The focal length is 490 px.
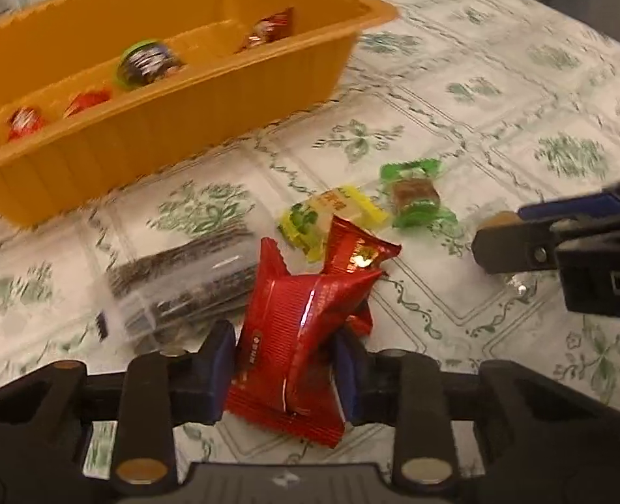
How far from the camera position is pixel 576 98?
30.1cm

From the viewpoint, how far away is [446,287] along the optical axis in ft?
0.679

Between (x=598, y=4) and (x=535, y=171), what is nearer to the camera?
(x=535, y=171)

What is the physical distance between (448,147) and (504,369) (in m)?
0.197

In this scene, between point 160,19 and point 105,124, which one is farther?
point 160,19

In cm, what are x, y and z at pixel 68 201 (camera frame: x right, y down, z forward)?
(-12.9, -2.6, 23.7)

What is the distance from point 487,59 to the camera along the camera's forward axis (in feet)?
1.107

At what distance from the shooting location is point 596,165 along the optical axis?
0.254 m

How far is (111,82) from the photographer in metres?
0.331

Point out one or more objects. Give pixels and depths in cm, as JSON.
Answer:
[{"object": "crinkly red foil snack packet", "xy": [298, 323], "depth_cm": 14.3}]

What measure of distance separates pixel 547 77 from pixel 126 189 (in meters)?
0.305

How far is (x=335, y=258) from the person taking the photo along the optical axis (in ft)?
0.625

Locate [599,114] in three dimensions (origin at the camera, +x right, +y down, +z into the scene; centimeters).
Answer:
(20.5, -9.2, 28.8)

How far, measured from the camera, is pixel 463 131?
10.90 inches

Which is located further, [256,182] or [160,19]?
[160,19]

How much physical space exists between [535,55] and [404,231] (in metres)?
0.235

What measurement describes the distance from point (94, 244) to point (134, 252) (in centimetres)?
2.4

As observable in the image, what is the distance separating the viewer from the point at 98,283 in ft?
0.696
